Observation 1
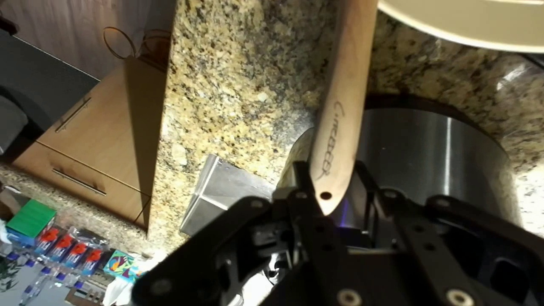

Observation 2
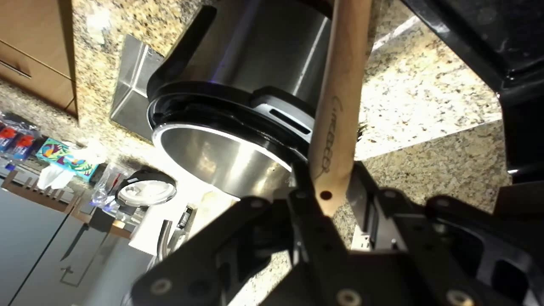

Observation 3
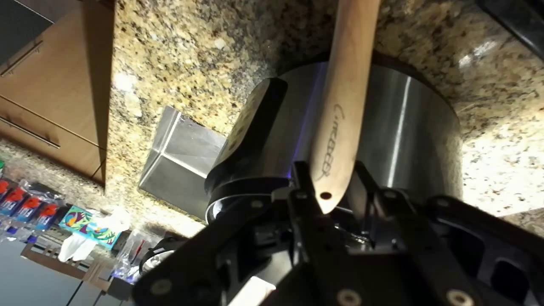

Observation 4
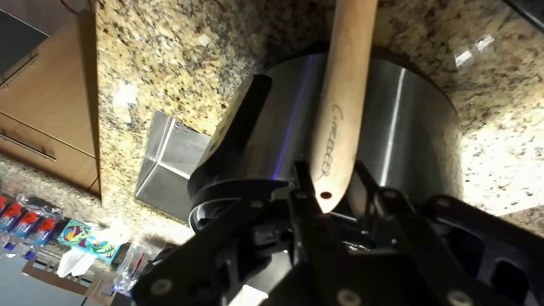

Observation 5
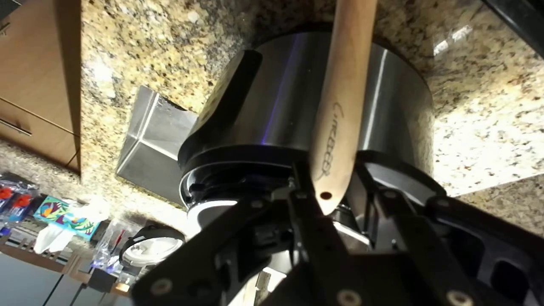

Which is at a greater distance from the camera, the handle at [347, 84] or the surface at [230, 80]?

the surface at [230, 80]

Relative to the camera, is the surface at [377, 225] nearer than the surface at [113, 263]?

yes

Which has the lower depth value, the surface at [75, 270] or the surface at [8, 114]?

the surface at [8, 114]

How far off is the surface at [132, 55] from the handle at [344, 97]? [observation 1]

71.6 in

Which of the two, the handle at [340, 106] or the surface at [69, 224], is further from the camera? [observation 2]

the surface at [69, 224]

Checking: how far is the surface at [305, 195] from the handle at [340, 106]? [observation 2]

1.7 in

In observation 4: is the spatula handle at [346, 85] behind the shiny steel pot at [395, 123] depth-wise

no

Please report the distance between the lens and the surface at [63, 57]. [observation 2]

46.2 in

